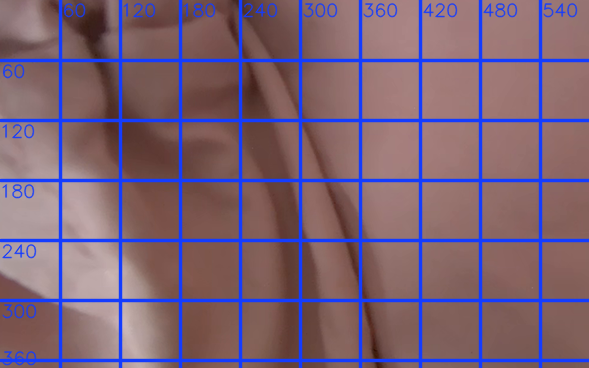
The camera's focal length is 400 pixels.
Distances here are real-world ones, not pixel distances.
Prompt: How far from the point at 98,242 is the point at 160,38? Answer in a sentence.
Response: Going straight from the point at 160,38 to the point at 98,242 covers 3.2 cm.

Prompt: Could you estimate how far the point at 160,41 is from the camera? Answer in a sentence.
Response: Relative to the camera, the point at 160,41 sits at a depth of 7.3 cm.

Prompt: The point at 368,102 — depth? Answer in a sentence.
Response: Seen from the camera, the point at 368,102 lies at a depth of 7.6 cm.

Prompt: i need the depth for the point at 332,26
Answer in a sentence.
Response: The image puts the point at 332,26 at a depth of 7.7 cm.

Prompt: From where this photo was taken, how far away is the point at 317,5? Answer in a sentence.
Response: In camera coordinates, the point at 317,5 has a depth of 7.7 cm.

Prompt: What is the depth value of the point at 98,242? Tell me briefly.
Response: The point at 98,242 is at a depth of 7.4 cm.

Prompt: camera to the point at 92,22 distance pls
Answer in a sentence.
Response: Measured from the camera, the point at 92,22 is 7.2 cm away.

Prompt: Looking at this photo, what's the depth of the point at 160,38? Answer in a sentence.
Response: The range from the camera to the point at 160,38 is 7.3 cm.

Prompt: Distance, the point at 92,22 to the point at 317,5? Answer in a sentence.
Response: In the real scene, the point at 92,22 and the point at 317,5 are separated by 3.5 cm, point to point.

